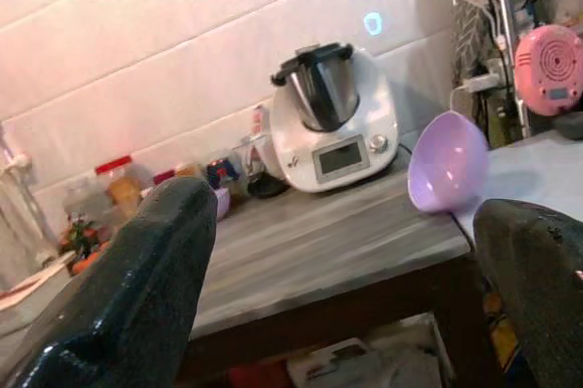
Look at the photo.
Question: check: width of the bowl at (449, 159) < 20 cm?
(A) No
(B) Yes
Answer: B

Question: Report the depth value at the bowl at (449, 159).
(A) 117 cm
(B) 489 cm
(C) 57 cm
(D) 239 cm
Answer: C

